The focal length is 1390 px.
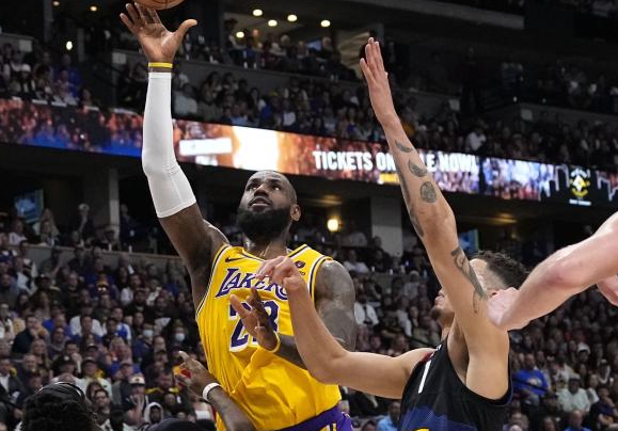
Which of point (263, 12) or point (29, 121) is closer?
point (29, 121)

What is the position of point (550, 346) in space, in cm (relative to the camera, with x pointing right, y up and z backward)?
(396, -215, -2265)

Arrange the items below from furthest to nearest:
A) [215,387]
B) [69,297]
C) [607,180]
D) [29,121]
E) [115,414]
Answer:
[607,180], [29,121], [69,297], [115,414], [215,387]

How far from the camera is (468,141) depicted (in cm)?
2898

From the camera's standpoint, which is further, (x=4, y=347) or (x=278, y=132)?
(x=278, y=132)

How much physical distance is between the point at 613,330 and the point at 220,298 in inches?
791

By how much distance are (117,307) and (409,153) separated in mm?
13443

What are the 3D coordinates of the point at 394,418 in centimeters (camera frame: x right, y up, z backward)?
(99, -236, -1606)

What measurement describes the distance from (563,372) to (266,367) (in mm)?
16116

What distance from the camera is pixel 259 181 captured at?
6.00m

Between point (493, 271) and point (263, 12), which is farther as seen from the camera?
point (263, 12)

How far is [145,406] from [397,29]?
1907 cm

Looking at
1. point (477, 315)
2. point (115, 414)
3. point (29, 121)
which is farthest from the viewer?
point (29, 121)

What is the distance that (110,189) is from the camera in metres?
25.8

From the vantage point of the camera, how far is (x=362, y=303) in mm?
21720

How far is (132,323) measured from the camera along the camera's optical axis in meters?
17.9

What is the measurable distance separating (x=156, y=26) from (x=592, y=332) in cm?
1951

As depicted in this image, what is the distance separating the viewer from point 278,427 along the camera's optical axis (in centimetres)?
568

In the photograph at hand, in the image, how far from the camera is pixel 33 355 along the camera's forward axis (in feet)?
48.5

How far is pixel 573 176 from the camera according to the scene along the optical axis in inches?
1159

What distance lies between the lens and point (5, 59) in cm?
2327

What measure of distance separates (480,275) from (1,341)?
11.3 meters

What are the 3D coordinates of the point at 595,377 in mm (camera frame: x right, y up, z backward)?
(4400, -2488, -21211)
